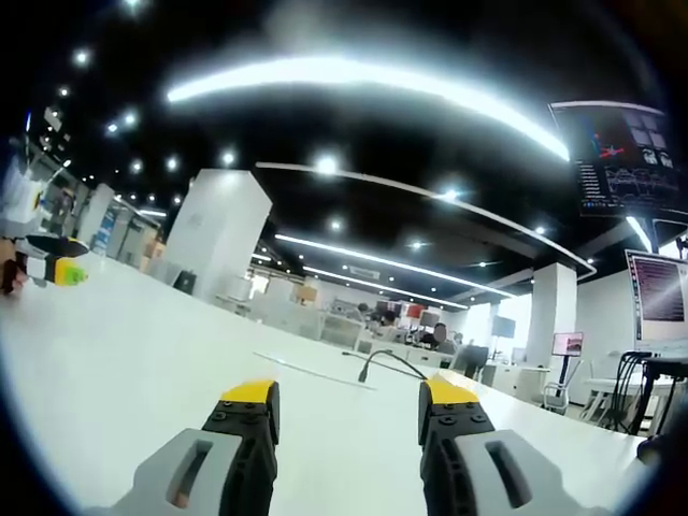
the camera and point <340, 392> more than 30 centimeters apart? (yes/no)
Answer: Yes.
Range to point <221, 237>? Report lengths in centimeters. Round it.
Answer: 264 centimeters.
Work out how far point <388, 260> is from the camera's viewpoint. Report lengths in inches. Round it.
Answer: 204 inches.
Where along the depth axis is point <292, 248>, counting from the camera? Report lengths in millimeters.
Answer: 5275 millimeters.
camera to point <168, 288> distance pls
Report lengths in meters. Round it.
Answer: 1.01 meters.
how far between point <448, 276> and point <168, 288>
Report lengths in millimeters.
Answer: 5233 millimeters.
